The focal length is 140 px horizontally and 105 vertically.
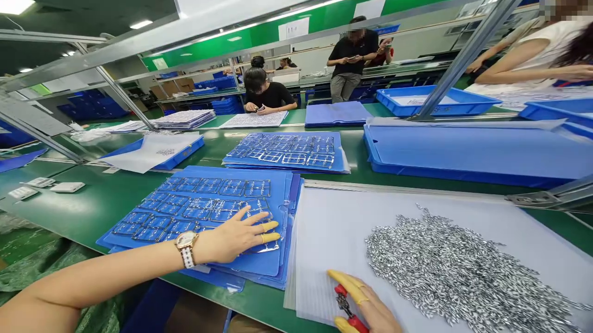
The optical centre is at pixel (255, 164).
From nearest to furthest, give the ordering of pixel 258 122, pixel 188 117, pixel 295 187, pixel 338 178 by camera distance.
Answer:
pixel 295 187
pixel 338 178
pixel 258 122
pixel 188 117

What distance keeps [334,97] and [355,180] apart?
2306 millimetres

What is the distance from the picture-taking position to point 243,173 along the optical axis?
567mm

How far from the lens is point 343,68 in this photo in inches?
73.35

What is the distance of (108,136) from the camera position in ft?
5.480

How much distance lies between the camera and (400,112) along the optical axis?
820 mm

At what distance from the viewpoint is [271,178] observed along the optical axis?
509 mm

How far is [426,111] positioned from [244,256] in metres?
1.181

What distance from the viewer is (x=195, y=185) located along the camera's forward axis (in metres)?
0.546

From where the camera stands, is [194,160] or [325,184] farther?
[194,160]

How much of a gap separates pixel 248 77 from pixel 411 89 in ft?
4.047

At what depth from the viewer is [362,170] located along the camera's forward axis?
2.013ft

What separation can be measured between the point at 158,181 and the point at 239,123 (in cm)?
80.6

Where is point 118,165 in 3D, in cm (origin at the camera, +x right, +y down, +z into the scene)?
(-68.7, 0.6, 72.1)

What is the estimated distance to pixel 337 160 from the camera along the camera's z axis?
52.9cm

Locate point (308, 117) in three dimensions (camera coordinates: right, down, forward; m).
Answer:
(0.375, -0.437, 1.006)

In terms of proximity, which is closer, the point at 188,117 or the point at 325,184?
the point at 325,184

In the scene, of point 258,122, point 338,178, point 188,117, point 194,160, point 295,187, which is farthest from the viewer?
point 188,117

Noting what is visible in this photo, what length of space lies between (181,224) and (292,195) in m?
0.341

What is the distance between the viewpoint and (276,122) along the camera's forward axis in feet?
3.415

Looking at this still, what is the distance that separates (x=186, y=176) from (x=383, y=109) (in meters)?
1.482

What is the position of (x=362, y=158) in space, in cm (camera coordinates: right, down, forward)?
(51.0, -3.4, 68.3)
